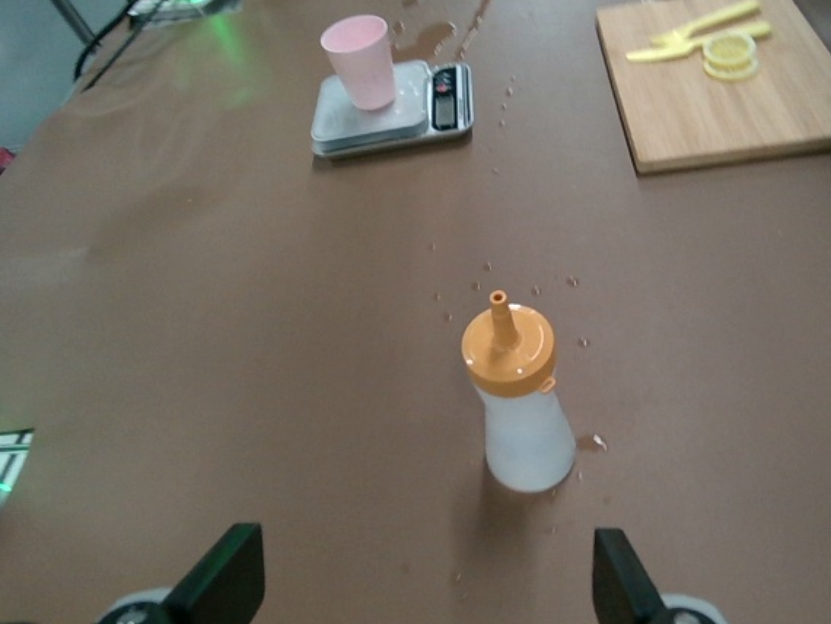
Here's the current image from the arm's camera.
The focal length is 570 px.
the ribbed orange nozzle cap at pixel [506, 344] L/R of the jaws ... Right.
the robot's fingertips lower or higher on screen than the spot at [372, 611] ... Higher.
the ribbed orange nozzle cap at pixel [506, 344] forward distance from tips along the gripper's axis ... 12.3 cm.
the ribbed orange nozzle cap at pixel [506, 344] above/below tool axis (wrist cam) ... Up by 4.0 cm.
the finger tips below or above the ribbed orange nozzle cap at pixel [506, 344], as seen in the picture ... Below.
